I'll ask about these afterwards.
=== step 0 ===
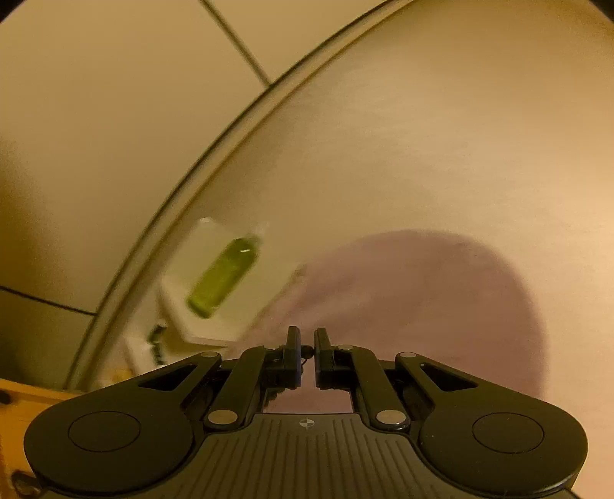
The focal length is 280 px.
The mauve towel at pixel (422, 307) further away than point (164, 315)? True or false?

false

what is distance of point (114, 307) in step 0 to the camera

54.4 centimeters

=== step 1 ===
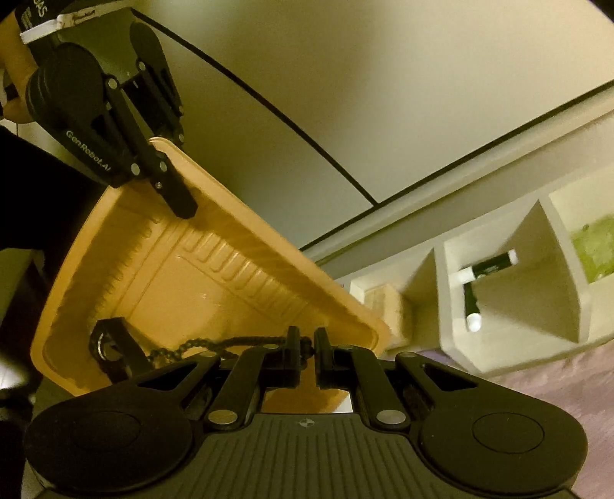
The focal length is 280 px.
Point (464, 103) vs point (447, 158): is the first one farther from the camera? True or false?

false

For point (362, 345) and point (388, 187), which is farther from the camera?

point (388, 187)

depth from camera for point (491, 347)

26.6 centimeters

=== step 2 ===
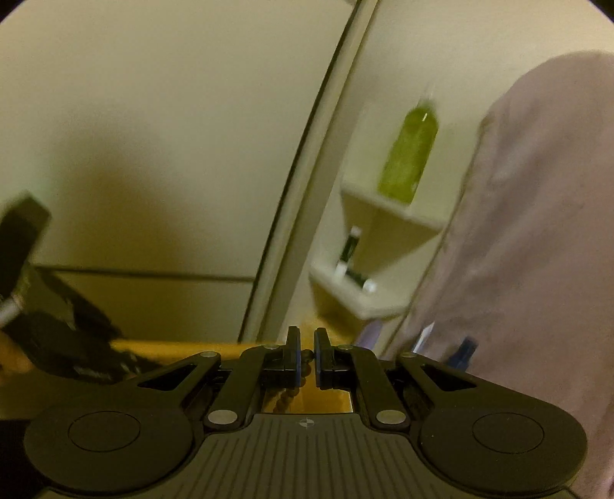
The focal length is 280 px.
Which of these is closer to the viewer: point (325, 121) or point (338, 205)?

point (338, 205)

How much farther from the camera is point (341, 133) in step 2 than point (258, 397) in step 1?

45.7 centimeters

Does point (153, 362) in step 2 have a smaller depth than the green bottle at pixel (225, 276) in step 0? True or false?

true

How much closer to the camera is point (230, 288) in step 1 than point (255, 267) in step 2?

32.8 centimeters

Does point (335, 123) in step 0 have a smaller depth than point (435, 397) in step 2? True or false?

false

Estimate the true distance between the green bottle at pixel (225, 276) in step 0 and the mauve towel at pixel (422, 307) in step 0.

28.9 centimeters

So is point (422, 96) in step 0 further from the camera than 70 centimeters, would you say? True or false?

false

